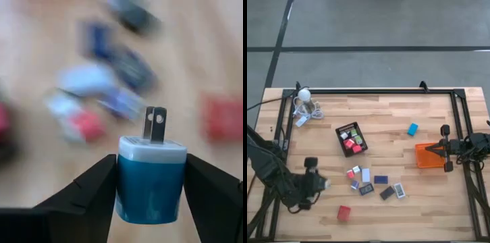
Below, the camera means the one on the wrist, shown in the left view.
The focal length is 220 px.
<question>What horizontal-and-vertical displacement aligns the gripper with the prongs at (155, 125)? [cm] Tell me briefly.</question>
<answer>0.1 cm right and 2.0 cm up.</answer>
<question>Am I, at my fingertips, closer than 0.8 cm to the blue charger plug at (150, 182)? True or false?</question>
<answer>False</answer>
